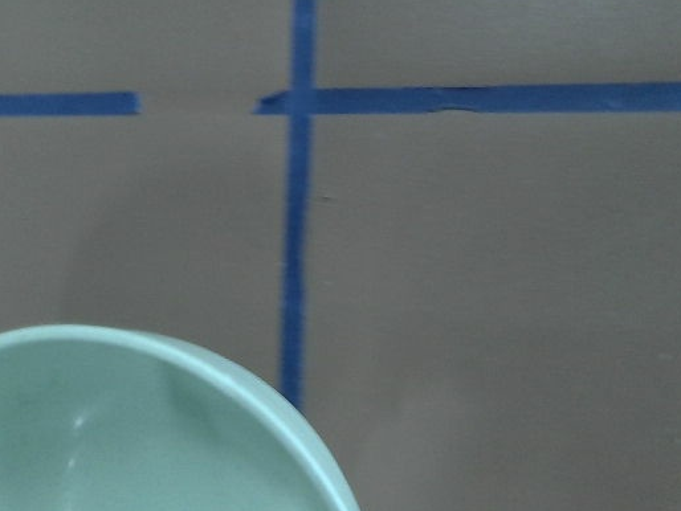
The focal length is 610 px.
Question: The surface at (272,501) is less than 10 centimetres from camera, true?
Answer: No

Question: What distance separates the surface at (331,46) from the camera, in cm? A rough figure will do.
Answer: ~25 centimetres

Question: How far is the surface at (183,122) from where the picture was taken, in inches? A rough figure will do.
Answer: ~11 inches

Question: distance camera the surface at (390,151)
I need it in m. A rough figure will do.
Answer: ~0.24 metres

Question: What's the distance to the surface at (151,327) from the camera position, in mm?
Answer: ~276 millimetres

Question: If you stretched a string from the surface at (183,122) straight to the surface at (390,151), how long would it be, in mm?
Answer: ~95 millimetres

